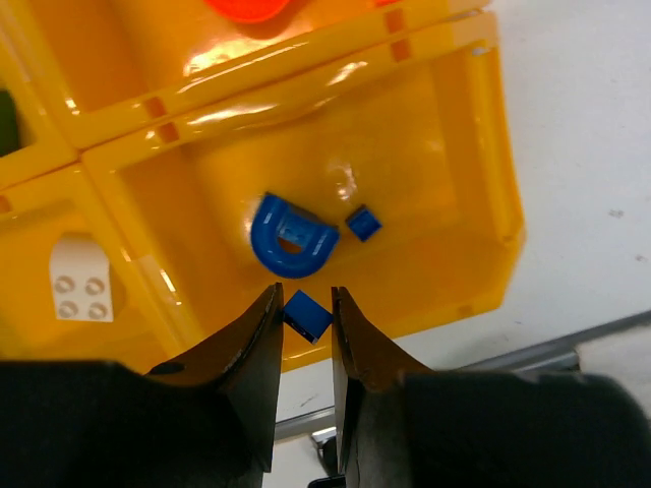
[request] If someone assumed the small blue brick at pixel 306,315 was exactly as large as the blue lego at pixel 279,221, would they underestimate or overestimate the size of the small blue brick at pixel 306,315?
Options: overestimate | underestimate
[reply] overestimate
[request] Sorting objects by depth in ascending order, with depth measured from the camera, which comes first, the blue lego at pixel 279,221 or the small blue brick at pixel 306,315?
Options: the blue lego | the small blue brick
[reply] the small blue brick
[request] When grasped by the same hand, would the blue lego at pixel 279,221 stick out further from the fingers than the small blue brick at pixel 306,315?
Options: no | yes
[reply] yes
